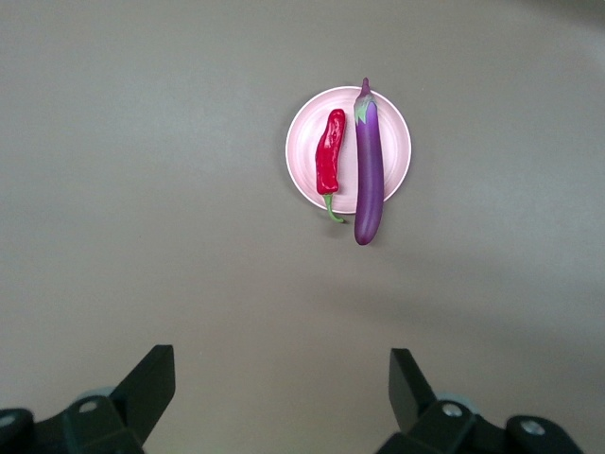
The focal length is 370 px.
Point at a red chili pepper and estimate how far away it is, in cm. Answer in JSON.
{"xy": [328, 147], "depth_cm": 56.8}
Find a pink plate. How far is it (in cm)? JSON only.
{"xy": [307, 127], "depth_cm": 59.6}
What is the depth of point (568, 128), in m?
0.592
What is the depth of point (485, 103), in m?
0.591
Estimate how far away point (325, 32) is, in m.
0.586
